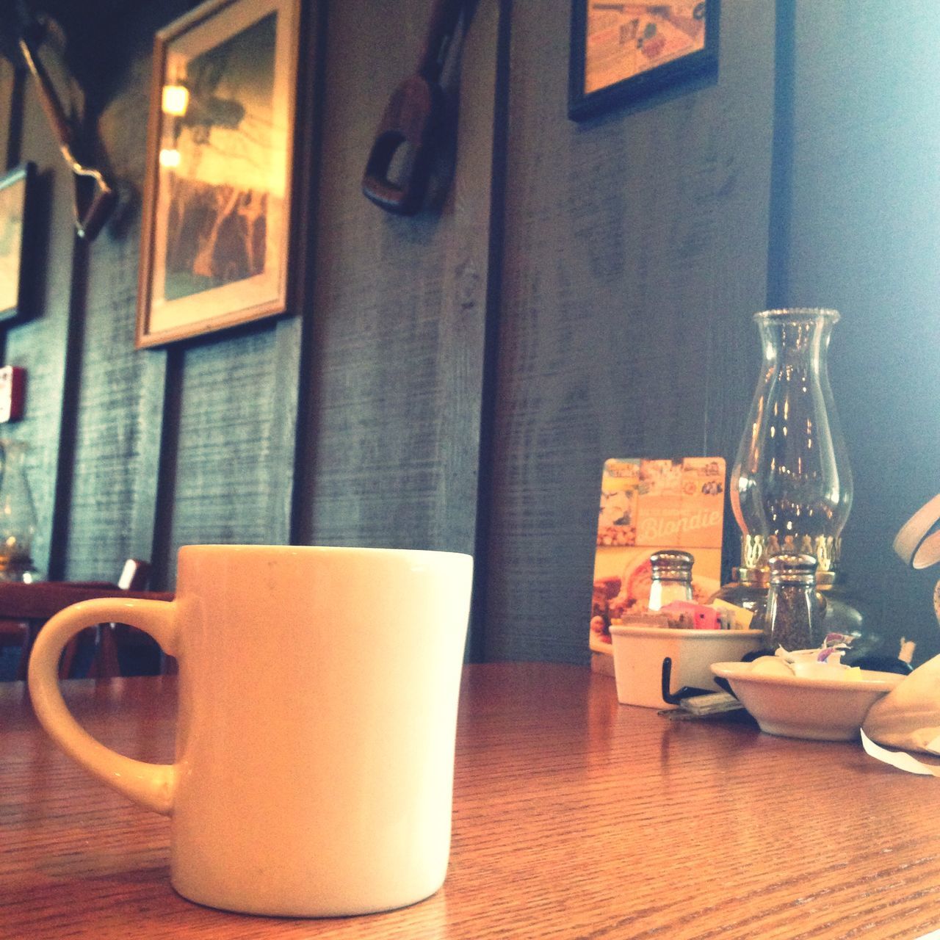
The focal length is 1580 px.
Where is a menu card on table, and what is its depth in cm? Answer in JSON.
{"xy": [648, 530], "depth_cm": 123.2}
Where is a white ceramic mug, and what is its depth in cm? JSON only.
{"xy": [292, 722], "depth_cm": 46.4}
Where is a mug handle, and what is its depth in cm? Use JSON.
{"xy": [62, 720], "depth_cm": 48.5}
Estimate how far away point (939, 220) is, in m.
1.215
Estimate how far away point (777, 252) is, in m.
1.330
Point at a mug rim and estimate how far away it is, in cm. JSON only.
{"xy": [316, 551], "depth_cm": 46.6}
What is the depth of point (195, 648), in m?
0.480
